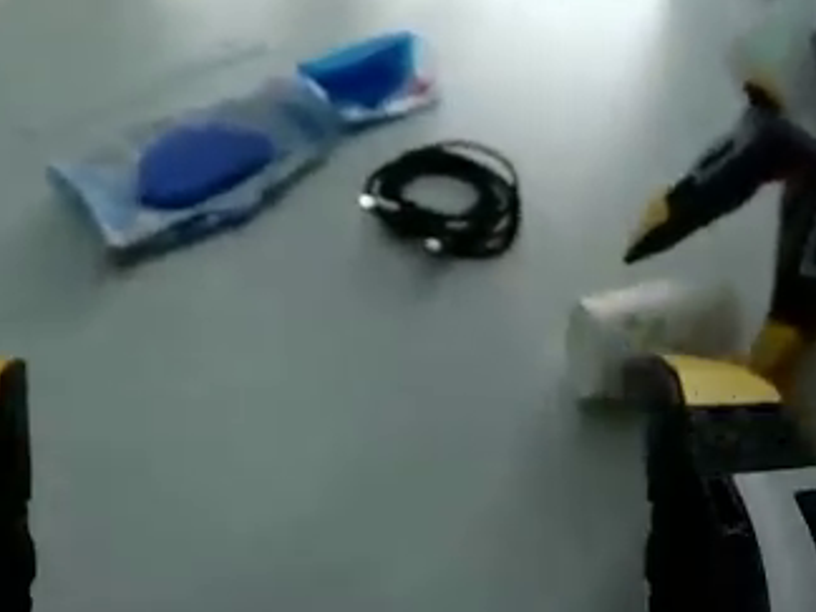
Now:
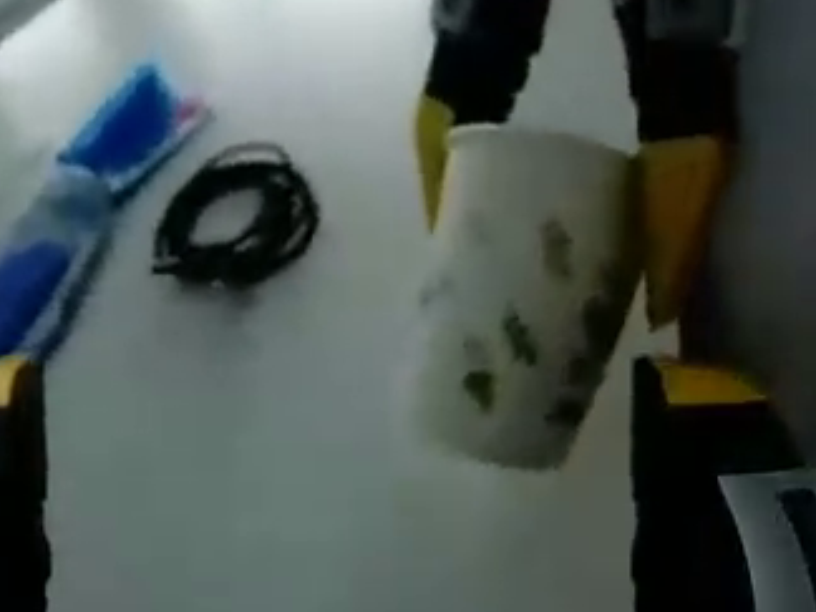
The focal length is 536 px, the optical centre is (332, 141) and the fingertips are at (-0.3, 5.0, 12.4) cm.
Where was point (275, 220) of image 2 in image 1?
[484, 216]
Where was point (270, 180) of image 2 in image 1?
[490, 186]
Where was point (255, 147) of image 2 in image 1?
[486, 152]
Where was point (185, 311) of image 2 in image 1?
[384, 251]
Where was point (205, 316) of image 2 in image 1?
[402, 264]
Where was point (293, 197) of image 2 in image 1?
[502, 208]
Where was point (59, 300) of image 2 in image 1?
[259, 186]
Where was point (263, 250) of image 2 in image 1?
[468, 235]
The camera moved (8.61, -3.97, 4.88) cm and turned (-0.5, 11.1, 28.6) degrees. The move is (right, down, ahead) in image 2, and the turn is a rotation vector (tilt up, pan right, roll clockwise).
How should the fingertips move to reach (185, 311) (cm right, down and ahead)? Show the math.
Same point in image 1: (384, 251)
Lens distortion: too large to triangulate
Depth ≈ 29.4 cm
Right of the camera ≈ -8.6 cm
Down from the camera ≈ 9.9 cm
From the fingertips = (right, down, depth) - fingertips = (-8.6, 9.9, 29.4) - (-0.3, 5.0, 12.4) = (-8.3, 4.9, 17.0) cm
Between the fingers? no
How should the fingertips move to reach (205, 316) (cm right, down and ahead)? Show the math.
Same point in image 1: (402, 264)
Lens distortion: too large to triangulate
Depth ≈ 28.7 cm
Right of the camera ≈ -7.2 cm
Down from the camera ≈ 9.9 cm
From the fingertips = (right, down, depth) - fingertips = (-7.2, 9.9, 28.7) - (-0.3, 5.0, 12.4) = (-6.9, 4.9, 16.3) cm
Between the fingers? no
